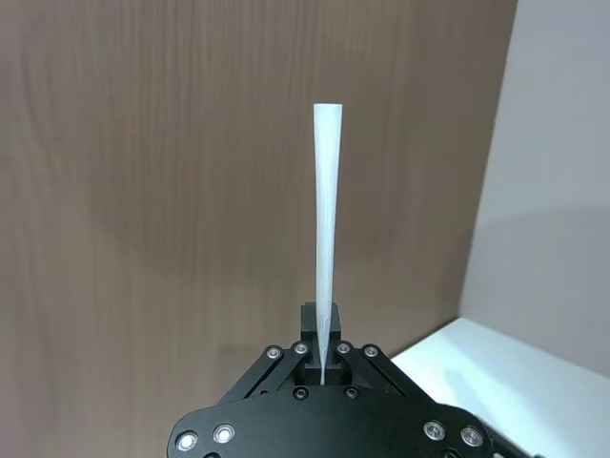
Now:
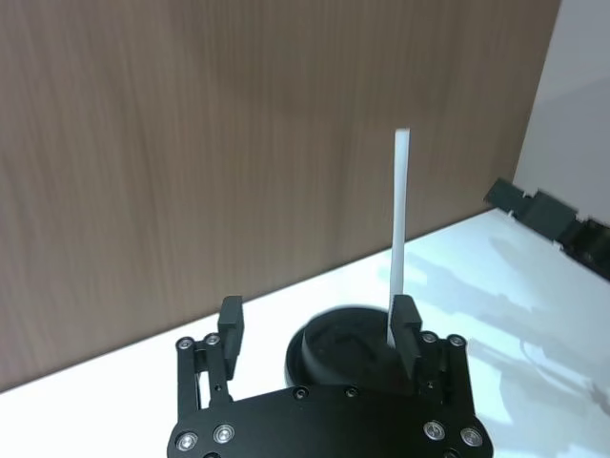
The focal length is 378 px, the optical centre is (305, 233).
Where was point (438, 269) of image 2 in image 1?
hidden
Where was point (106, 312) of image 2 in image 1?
out of view
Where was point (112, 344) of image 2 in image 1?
out of view
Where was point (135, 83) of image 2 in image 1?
[34, 299]
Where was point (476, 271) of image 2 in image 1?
hidden
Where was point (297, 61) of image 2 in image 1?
[231, 239]
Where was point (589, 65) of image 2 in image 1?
[520, 201]
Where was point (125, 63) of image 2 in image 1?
[21, 281]
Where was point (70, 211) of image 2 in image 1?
out of view
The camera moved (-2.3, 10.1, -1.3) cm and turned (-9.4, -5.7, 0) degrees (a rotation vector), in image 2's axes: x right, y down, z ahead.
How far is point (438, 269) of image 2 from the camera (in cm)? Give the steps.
Same point in image 1: hidden, so can't triangulate
Depth by eye: about 48.8 cm
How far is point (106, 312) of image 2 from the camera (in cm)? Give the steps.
Same point in image 1: out of view, so can't triangulate
Depth by eye: about 30.8 cm
